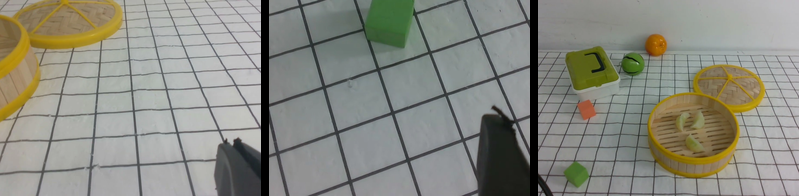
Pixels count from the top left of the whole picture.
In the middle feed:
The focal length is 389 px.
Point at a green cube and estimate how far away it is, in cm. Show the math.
Position in the image: (388, 18)
Edges: (367, 13), (411, 24)
Size in the image = √((411 − 367)² + (24 − 13)²) = 45 px
True size ≈ 3.7 cm
Depth = focal length × true size / size in the image = 389 × 3.7 / 45 = 32.0 cm
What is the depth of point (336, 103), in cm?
32.6
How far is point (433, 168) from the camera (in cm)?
31.2
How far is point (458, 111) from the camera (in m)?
0.33
